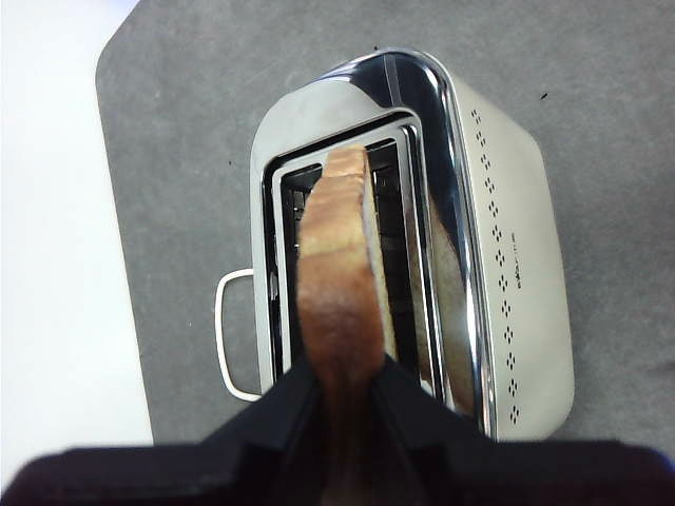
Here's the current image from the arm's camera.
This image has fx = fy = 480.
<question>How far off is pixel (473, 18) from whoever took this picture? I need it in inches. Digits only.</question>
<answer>16.7</answer>
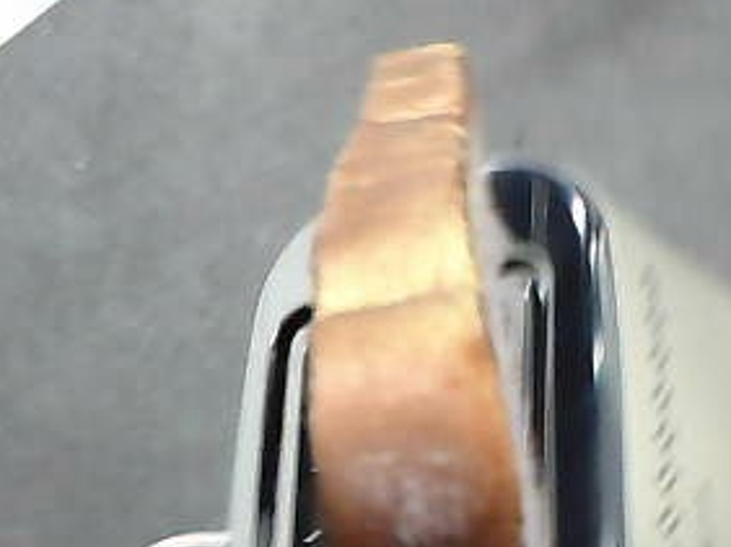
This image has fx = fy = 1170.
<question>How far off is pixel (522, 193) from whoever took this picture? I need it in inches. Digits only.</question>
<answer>15.1</answer>
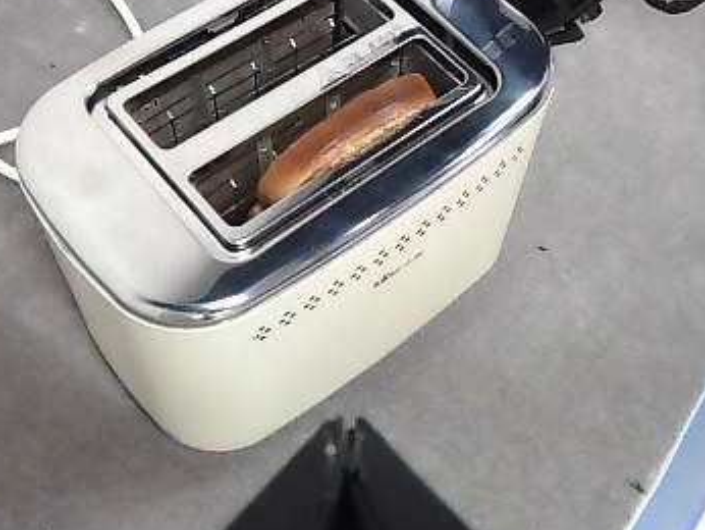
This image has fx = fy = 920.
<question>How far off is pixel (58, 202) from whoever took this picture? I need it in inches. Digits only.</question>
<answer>15.4</answer>
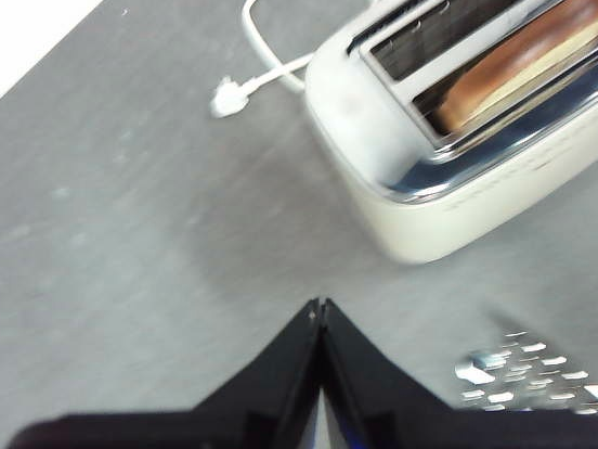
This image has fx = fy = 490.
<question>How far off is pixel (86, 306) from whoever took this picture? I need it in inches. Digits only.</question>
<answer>21.7</answer>
